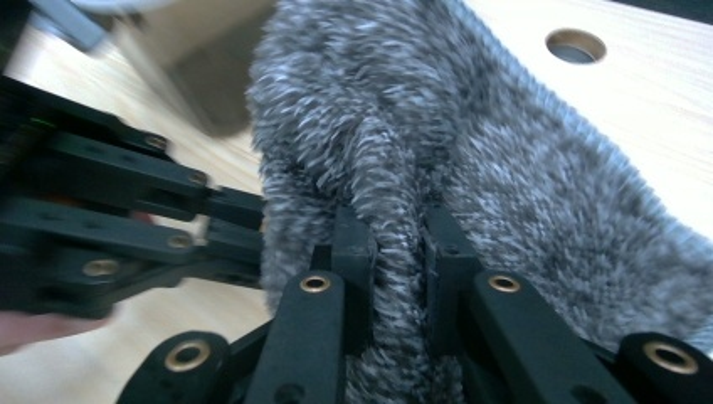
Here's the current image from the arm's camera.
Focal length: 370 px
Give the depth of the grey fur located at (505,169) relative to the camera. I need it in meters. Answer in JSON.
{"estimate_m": 0.123}

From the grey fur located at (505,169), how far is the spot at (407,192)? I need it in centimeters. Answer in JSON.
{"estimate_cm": 5.2}

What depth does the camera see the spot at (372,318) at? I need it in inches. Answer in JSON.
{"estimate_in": 3.1}

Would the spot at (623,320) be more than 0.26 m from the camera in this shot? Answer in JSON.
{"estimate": false}

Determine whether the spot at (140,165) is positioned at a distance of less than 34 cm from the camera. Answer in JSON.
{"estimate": true}

